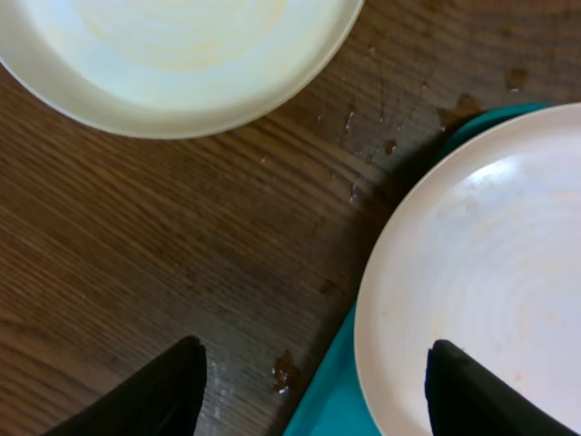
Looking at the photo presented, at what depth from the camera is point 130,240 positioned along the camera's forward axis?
207 millimetres

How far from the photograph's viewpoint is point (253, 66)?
0.190 meters

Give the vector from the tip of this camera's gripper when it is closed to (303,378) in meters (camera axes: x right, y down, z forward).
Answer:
(0.002, 0.048, 0.106)

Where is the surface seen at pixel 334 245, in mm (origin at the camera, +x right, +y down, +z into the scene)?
(22, 14, 196)

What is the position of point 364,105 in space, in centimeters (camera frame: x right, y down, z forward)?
(3.7, -5.5, 19.2)

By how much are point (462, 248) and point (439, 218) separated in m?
0.019

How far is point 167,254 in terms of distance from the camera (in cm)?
20.5

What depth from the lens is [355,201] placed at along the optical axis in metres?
0.194

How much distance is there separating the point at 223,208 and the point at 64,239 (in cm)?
8.5

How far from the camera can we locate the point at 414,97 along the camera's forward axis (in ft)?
0.620

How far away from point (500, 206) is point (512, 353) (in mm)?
71

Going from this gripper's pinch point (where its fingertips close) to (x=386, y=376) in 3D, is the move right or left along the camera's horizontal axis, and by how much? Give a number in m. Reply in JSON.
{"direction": "right", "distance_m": 0.039}

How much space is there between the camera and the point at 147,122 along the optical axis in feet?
0.623

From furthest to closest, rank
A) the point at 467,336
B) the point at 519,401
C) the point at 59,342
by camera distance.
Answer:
the point at 59,342, the point at 467,336, the point at 519,401

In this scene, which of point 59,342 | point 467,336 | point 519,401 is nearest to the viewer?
point 519,401

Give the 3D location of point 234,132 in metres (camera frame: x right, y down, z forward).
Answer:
(-0.028, -0.043, 0.199)

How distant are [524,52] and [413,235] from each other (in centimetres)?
10.9

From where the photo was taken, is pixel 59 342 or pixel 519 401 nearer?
pixel 519 401

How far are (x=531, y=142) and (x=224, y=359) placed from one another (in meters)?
0.176

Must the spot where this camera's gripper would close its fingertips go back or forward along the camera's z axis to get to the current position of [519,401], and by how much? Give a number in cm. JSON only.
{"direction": "back", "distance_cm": 3.2}

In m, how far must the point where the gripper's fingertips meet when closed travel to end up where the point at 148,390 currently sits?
0.040

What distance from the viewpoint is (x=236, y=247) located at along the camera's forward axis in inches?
7.93

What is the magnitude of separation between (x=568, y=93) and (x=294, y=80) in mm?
133

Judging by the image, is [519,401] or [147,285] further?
[147,285]

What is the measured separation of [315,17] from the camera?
184mm

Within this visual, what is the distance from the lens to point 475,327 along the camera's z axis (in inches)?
6.93

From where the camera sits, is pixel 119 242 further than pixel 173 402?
Yes
